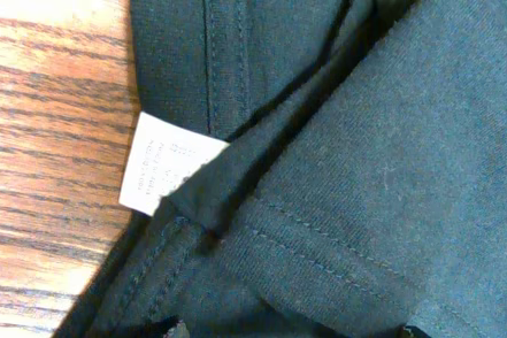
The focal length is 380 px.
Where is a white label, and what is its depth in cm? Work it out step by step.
Location: (171, 150)
Endpoints: (153, 213), (184, 129)
Apparent size = sqrt((184 - 153)^2 + (213 - 129)^2) = 90 px
Actual size ≈ 2.4 cm
Distance from the camera = focal length * actual size / apparent size = 380 * 2.4 / 90 = 10.1 cm
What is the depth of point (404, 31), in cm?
10.7
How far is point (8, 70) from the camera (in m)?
0.090
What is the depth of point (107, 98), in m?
0.097
